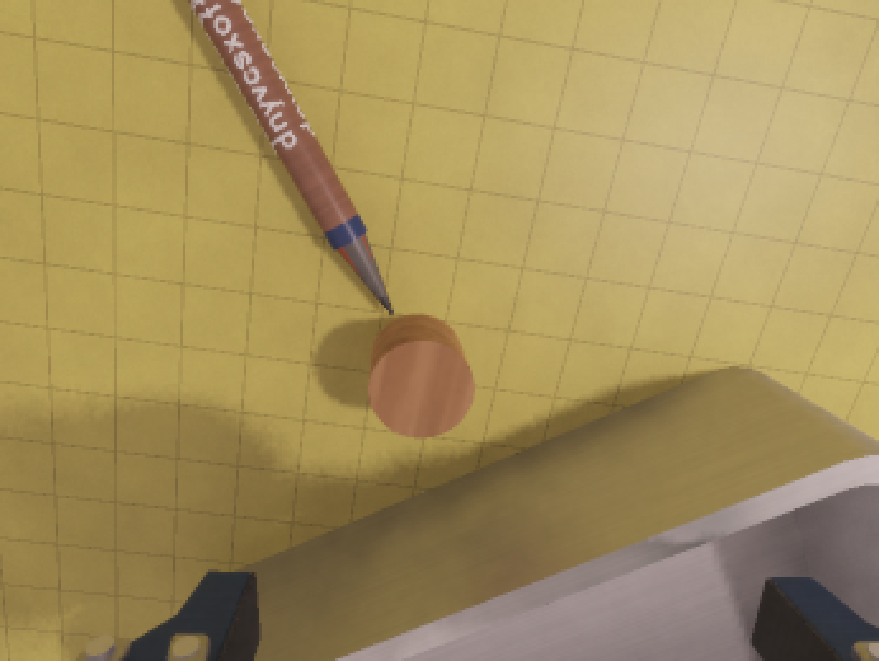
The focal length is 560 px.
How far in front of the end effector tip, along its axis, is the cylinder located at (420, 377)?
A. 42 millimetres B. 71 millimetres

A

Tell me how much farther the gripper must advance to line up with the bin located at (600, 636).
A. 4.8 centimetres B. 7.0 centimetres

B

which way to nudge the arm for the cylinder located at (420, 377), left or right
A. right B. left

B

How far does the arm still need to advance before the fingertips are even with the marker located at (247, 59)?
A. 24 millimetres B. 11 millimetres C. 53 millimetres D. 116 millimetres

C

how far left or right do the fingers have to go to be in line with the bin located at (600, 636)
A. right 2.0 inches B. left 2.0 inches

A

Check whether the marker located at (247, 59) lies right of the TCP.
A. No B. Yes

A

